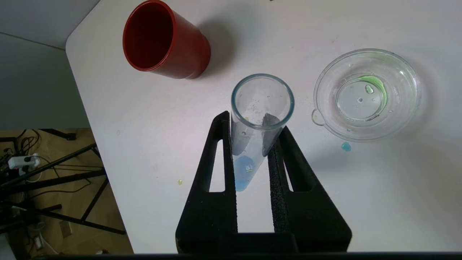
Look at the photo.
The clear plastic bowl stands 3.4 centimetres high.
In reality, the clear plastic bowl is 10.5 centimetres wide.
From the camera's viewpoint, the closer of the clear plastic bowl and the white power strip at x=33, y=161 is the clear plastic bowl.
